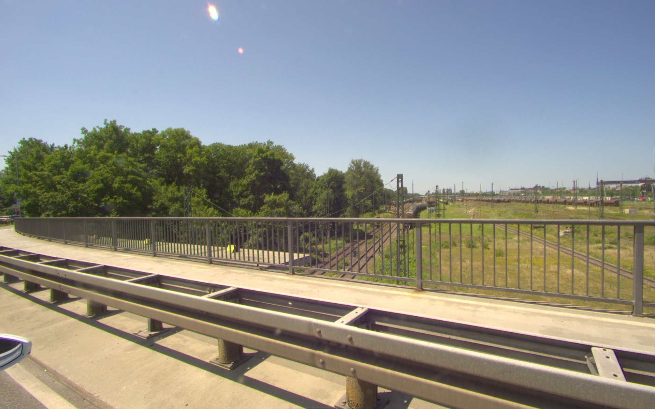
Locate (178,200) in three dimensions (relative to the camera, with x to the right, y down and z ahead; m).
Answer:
(-22.35, -1.41, 50.20)

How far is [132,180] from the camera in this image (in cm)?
4776

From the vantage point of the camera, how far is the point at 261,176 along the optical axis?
218 feet

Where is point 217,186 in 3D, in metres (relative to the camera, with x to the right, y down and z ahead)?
(-24.72, -5.27, 74.71)

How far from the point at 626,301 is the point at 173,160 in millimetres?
66210

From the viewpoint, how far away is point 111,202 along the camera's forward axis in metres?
39.4

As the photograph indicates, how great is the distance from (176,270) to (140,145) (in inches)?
2550

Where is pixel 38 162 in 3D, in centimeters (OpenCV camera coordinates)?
(-3743, -598, 4332)

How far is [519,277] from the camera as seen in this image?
3893cm

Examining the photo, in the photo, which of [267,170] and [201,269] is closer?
[201,269]

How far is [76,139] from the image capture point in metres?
58.5

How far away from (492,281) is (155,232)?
37.4 metres

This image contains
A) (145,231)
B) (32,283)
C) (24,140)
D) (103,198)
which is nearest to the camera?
(32,283)

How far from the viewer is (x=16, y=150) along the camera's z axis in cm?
5604

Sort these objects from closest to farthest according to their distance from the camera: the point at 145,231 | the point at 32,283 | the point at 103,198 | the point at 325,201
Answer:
the point at 32,283 < the point at 145,231 < the point at 103,198 < the point at 325,201

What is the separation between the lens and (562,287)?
34.0 meters

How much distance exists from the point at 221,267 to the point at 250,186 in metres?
62.9

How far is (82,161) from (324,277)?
35.1 m

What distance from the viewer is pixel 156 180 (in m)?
54.4

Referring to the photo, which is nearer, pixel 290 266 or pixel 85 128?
pixel 290 266

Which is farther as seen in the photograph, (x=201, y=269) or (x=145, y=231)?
(x=145, y=231)

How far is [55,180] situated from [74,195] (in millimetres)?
4813

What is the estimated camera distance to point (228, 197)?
224 ft
